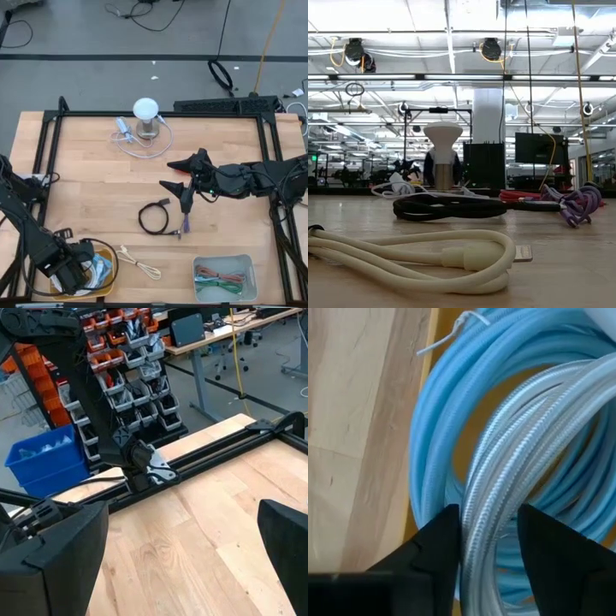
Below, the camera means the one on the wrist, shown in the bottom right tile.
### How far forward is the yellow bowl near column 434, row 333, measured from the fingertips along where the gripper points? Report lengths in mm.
The approach depth from the fingertips to the yellow bowl near column 434, row 333 is about 79 millimetres.

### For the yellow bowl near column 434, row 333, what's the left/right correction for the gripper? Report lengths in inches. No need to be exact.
Centering the tool tip on the yellow bowl near column 434, row 333 calls for a sideways translation of 1 inch to the left.

